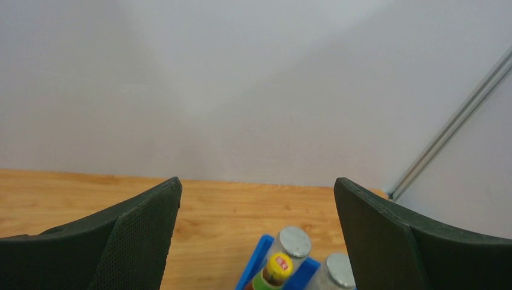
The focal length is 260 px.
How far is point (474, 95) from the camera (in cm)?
71.0
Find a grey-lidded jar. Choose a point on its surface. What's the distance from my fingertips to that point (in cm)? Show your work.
Where the fingertips would meet: pixel (259, 180), depth ≈ 14.9 cm
Grey-lidded jar: pixel (292, 241), depth ≈ 41.7 cm
Forward = object depth - fingertip depth = 41.7 - 14.9 = 26.8 cm
Right of the fingertips ≈ 5.2 cm
Down from the fingertips ≈ 13.3 cm
Distance = √(forward² + right² + down²) = √(26.8² + 5.2² + 13.3²) = 30.4 cm
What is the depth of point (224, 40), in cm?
48.3
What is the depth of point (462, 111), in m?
0.734
